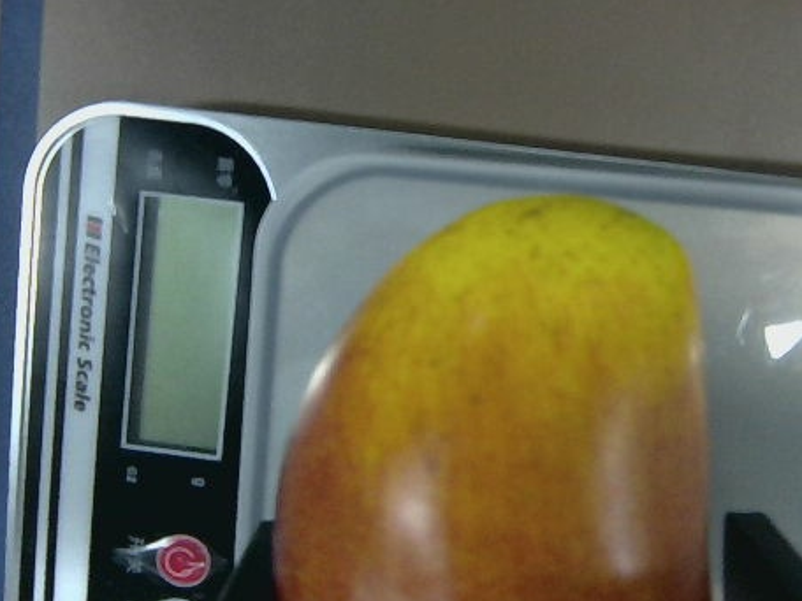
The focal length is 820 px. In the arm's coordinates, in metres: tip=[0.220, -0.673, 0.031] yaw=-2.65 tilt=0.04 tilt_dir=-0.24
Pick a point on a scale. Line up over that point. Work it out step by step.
Scale: pixel (203, 248)
Spot straight below the gripper: (502, 484)
Offset right in the image ~ -0.061 m
Offset up in the image ~ 0.059 m
Image right, in the arm's axes = (cos(yaw), sin(yaw)) = (cos(-2.65), sin(-2.65)) = (-0.882, -0.472)
Image up, in the arm's axes = (-sin(yaw), cos(yaw)) = (0.472, -0.882)
Move = offset right * image right + offset up * image up = -0.061 * (-0.882, -0.472) + 0.059 * (0.472, -0.882) = (0.082, -0.023) m
Goal = tip + move = (0.220, -0.673) + (0.082, -0.023) = (0.302, -0.696) m
Distance to move = sqrt(0.082**2 + (-0.023)**2) = 0.085 m
Lined up to begin with (within 0.02 m)? 0.085 >= 0.02, so no
